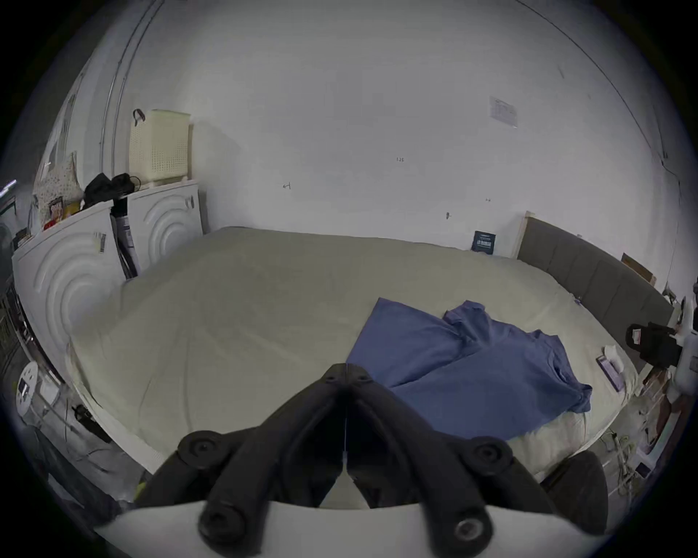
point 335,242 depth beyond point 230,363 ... 68 cm
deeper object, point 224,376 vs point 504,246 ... point 504,246
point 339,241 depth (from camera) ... 102 cm
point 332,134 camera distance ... 96 cm
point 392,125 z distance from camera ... 92 cm
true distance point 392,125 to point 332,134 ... 34 cm
